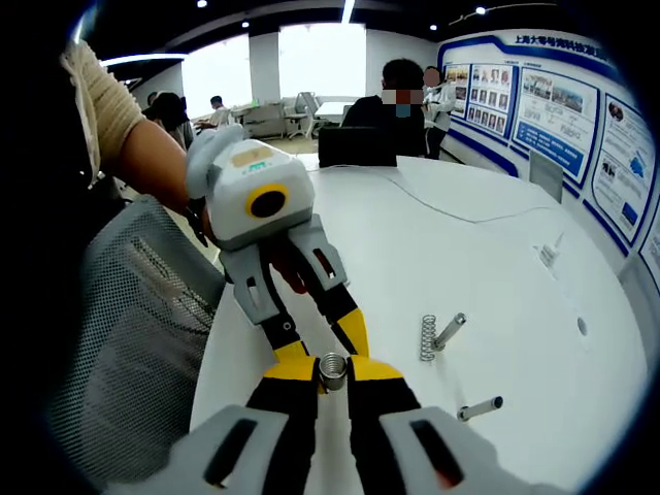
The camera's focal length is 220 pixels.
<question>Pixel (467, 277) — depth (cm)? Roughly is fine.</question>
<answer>27</answer>
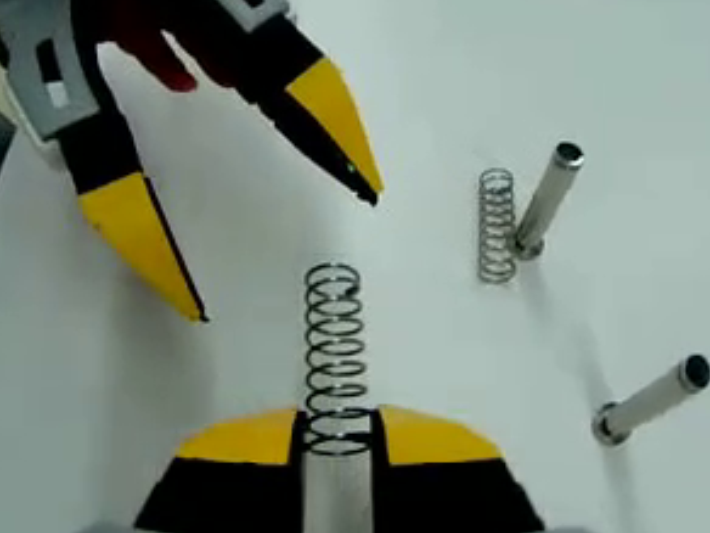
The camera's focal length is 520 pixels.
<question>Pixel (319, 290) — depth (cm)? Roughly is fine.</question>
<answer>20</answer>
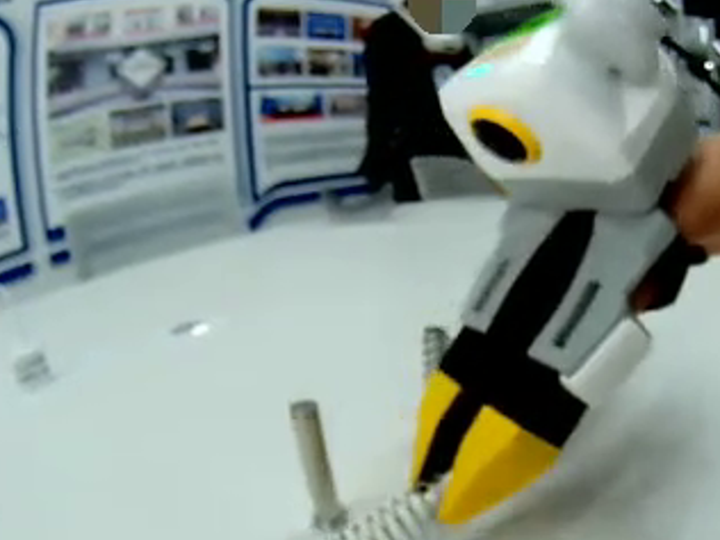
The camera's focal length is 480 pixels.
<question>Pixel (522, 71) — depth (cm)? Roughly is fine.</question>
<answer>13</answer>
